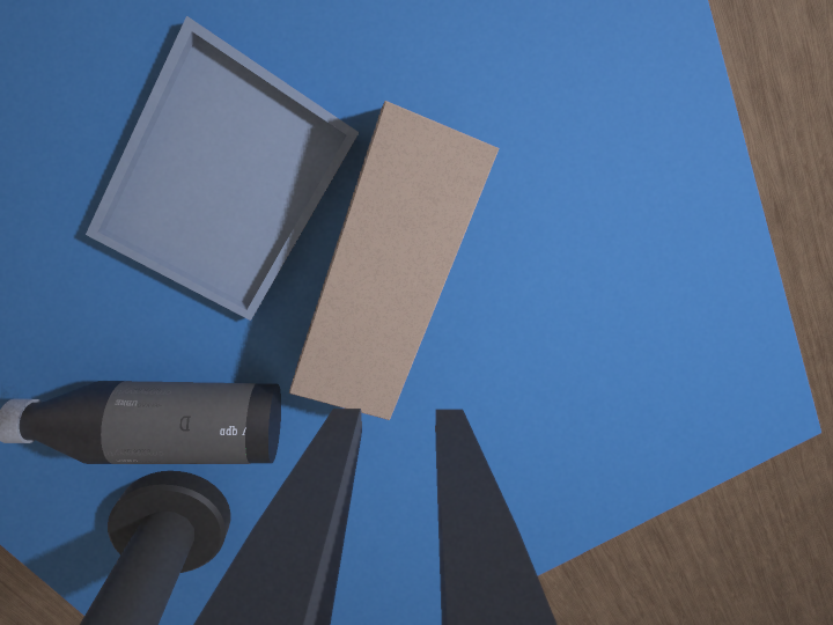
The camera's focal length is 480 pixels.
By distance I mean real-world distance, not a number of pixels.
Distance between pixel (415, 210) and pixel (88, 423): 252 mm
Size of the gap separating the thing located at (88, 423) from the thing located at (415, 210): 15 mm
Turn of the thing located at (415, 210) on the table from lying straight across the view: 69 degrees
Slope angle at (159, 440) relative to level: 7 degrees
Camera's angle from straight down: 20 degrees
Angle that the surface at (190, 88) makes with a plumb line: 90 degrees
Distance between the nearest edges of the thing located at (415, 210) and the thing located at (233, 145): 9 mm
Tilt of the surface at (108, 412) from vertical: 46 degrees
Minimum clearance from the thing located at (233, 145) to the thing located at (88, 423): 47 mm
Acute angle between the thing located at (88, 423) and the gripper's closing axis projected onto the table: 5 degrees
